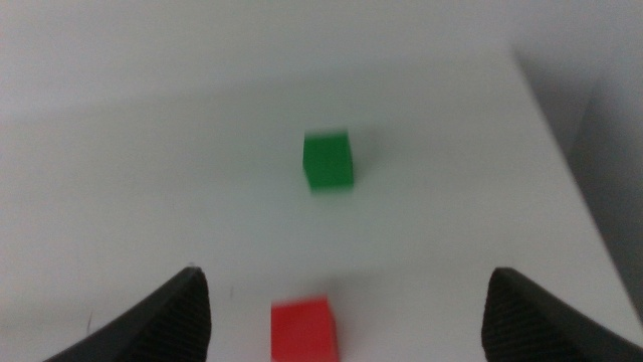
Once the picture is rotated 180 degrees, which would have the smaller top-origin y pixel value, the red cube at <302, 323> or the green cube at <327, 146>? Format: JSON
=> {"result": "the red cube"}
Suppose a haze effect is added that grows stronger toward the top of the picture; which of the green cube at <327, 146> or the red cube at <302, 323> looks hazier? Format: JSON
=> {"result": "the green cube"}
